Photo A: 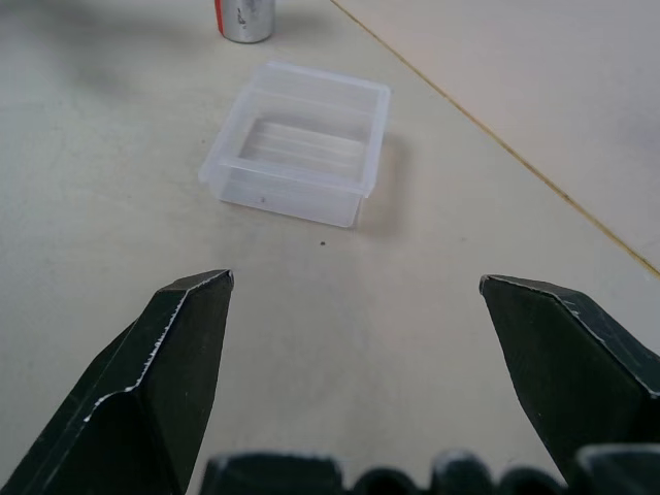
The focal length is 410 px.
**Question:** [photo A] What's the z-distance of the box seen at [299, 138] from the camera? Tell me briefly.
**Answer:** Roughly 0.296 m from the viewpoint.

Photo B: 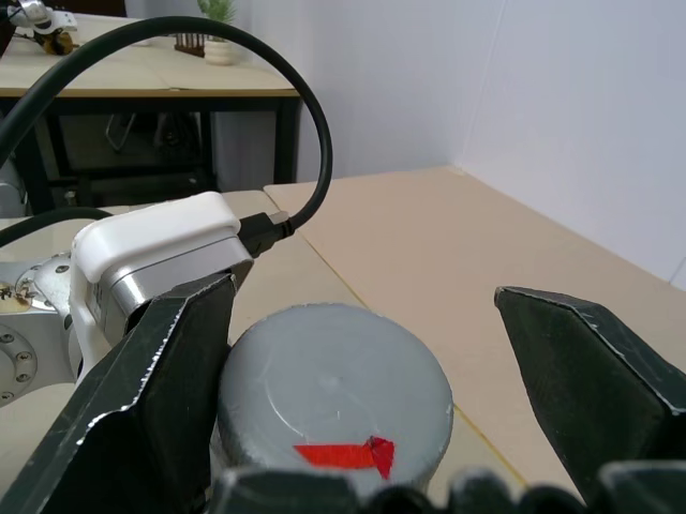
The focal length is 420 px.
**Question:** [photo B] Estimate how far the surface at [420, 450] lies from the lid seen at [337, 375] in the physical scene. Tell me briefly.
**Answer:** Just about 0.020 m.

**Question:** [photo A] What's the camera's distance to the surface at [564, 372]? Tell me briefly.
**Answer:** I'd estimate 0.071 m.

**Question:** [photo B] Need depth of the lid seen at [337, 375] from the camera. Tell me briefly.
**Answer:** About 0.081 m.

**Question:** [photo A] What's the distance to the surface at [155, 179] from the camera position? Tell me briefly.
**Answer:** I'd say 0.262 m.

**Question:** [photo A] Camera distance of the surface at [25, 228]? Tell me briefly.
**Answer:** Close to 0.228 m.

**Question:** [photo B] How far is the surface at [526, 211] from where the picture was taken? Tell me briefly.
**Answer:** I'd estimate 0.736 m.

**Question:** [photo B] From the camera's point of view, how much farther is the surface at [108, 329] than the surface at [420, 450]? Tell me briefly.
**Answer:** About 0.054 m further away.

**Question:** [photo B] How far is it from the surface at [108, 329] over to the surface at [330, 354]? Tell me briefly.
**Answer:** About 0.079 m.

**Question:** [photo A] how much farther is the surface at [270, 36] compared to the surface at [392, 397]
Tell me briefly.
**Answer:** My estimate is 0.183 m.

